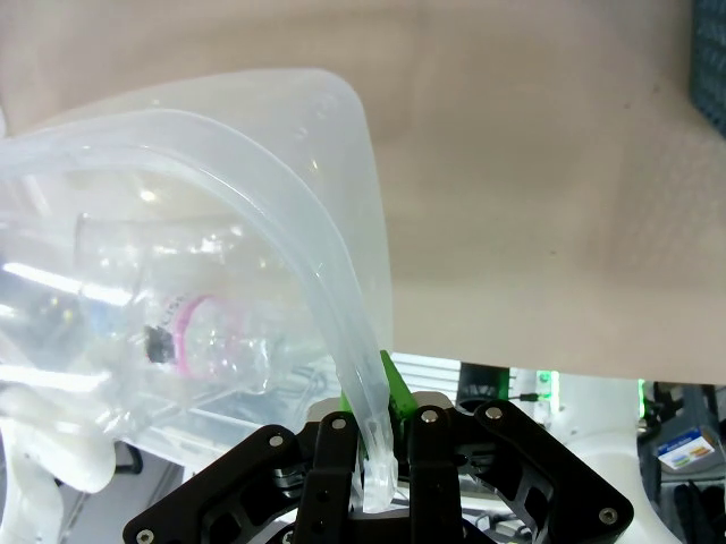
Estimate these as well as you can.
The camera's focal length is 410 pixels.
Operator: Which is the more faraway one, the spot at (44, 493) or the spot at (613, 362)?
Robot: The spot at (44, 493).
Operator: What's the camera's distance to the spot at (689, 101)?
Robot: About 18.9 centimeters.
Operator: At what distance from the camera does the spot at (263, 40) appear?
Robot: About 24.3 centimeters.
Operator: What depth would a depth sensor at the camera report for the spot at (406, 333)?
Robot: About 39.7 centimeters.
Operator: Of the spot at (639, 238) and the spot at (652, 85), which lies nearer to the camera?
Robot: The spot at (652, 85).
